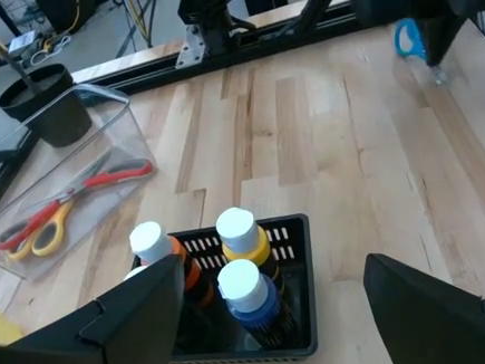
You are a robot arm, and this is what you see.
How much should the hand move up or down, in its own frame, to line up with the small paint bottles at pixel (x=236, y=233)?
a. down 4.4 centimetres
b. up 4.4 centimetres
a
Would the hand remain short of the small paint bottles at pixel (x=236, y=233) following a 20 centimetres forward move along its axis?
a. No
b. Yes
a
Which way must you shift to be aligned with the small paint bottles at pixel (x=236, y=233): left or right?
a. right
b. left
b
